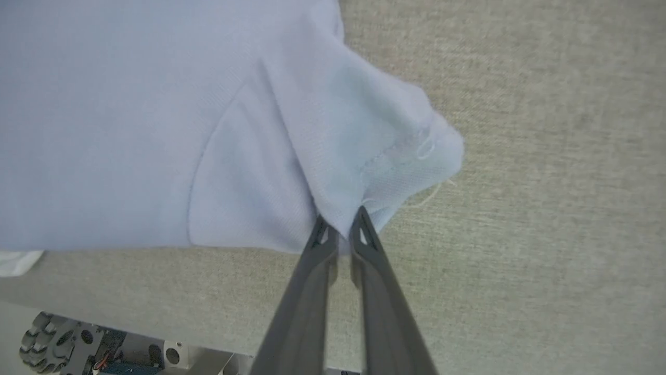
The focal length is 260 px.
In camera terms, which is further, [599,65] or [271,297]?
[271,297]

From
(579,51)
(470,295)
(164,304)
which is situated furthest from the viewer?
(164,304)

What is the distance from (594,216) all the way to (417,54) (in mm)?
92

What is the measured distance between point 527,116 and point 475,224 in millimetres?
44

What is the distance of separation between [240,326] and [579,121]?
17.0cm

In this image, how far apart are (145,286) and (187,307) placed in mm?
26

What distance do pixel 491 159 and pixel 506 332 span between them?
0.253 feet

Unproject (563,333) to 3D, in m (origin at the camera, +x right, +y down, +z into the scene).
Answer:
(0.099, 0.064, 0.105)

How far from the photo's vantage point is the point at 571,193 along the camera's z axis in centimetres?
9.5

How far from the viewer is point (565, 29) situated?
8.3 cm

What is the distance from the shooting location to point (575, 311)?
10.3 centimetres

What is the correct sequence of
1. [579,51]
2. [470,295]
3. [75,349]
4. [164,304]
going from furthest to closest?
1. [75,349]
2. [164,304]
3. [470,295]
4. [579,51]

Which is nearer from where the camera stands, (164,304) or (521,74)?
(521,74)

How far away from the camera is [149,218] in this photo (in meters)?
0.12

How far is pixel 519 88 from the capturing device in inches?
3.56

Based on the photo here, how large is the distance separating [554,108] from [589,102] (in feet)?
0.04

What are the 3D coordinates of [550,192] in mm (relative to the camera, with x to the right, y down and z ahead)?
(83, 3, 96)

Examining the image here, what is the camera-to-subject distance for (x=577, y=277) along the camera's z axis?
3.94 inches

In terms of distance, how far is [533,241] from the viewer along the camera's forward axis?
10.0 cm

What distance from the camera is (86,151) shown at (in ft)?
0.37

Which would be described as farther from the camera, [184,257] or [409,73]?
[184,257]

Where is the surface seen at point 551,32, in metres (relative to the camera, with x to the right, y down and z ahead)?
(0.074, -0.052, 0.084)

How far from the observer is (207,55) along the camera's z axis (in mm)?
107
